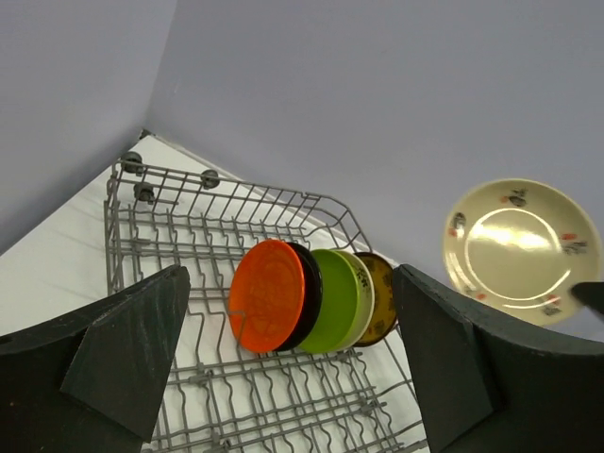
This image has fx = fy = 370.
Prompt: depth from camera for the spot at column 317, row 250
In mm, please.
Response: 551mm

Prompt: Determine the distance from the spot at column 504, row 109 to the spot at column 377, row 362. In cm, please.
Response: 48.9cm

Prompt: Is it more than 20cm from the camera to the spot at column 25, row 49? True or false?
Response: True

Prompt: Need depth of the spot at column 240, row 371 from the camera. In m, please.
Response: 0.472m

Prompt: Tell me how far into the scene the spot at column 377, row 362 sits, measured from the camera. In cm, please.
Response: 60.7cm

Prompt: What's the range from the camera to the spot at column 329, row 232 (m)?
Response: 0.803m

